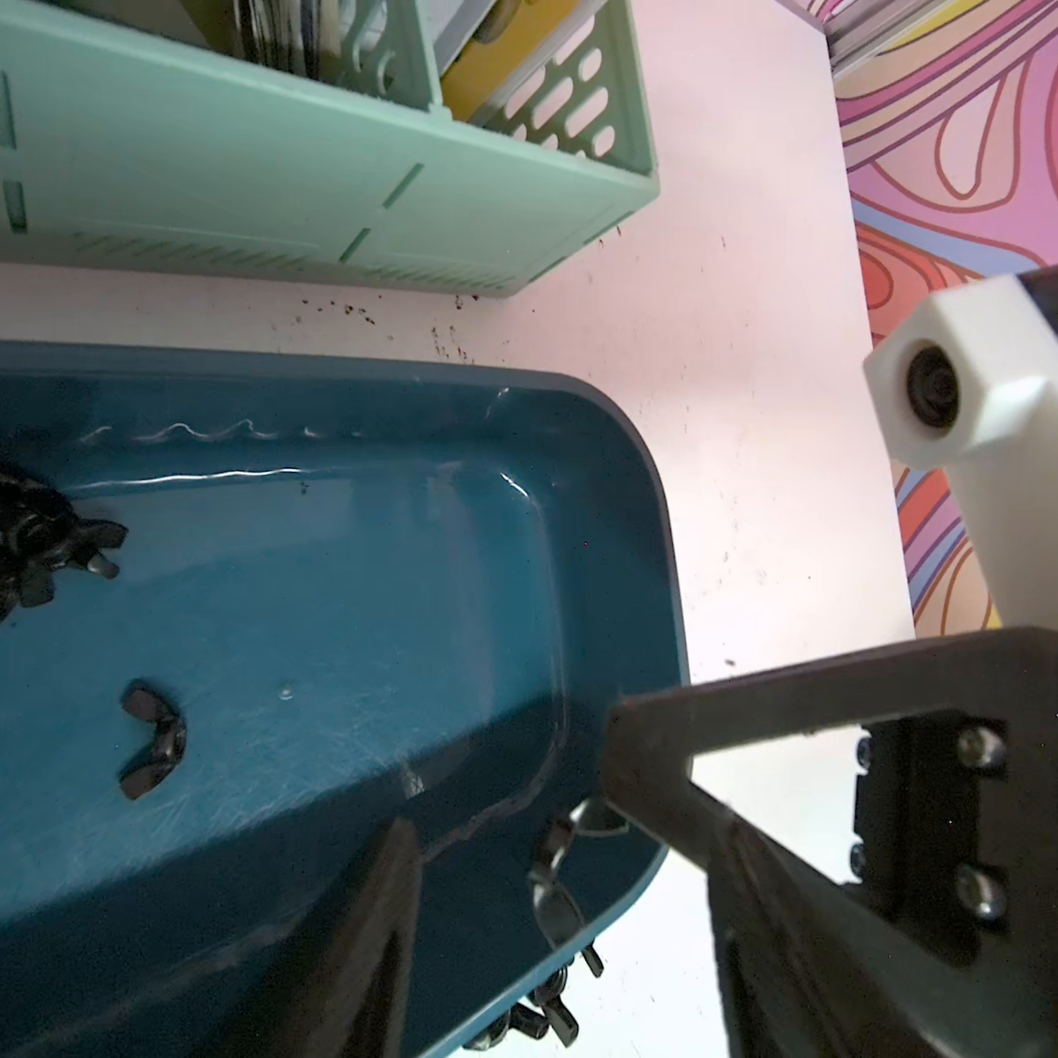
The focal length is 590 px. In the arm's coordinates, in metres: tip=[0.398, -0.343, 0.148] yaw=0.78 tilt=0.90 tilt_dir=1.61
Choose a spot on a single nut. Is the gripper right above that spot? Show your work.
Single nut: at (172, 741)
Spot straight below the gripper: (306, 735)
Error right in the image ~ -0.037 m
Error up in the image ~ 0.003 m
Image right, in the arm's axes = (cos(yaw), sin(yaw)) = (cos(0.78), sin(0.78)) = (0.711, 0.703)
Image up, in the arm's axes = (-sin(yaw), cos(yaw)) = (-0.703, 0.711)
Move = error right * image right + error up * image up = -0.037 * (0.711, 0.703) + 0.003 * (-0.703, 0.711) = (-0.028, -0.024) m
Goal = tip + move = (0.398, -0.343) + (-0.028, -0.024) = (0.370, -0.367) m
Distance to move = sqrt((-0.028)**2 + (-0.024)**2) = 0.037 m
Lined up (within 0.02 m)? 0.037 >= 0.02, so no
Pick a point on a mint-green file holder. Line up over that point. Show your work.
Mint-green file holder: at (261, 183)
Spot straight below the gripper: (306, 735)
Error right in the image ~ -0.037 m
Error up in the image ~ 0.133 m
Image right, in the arm's axes = (cos(yaw), sin(yaw)) = (cos(0.78), sin(0.78)) = (0.711, 0.703)
Image up, in the arm's axes = (-sin(yaw), cos(yaw)) = (-0.703, 0.711)
Move = error right * image right + error up * image up = -0.037 * (0.711, 0.703) + 0.133 * (-0.703, 0.711) = (-0.120, 0.069) m
Goal = tip + move = (0.398, -0.343) + (-0.120, 0.069) = (0.278, -0.274) m
Distance to move = sqrt((-0.120)**2 + 0.069**2) = 0.138 m
Already lined up (within 0.02 m)? 0.138 >= 0.02, so no
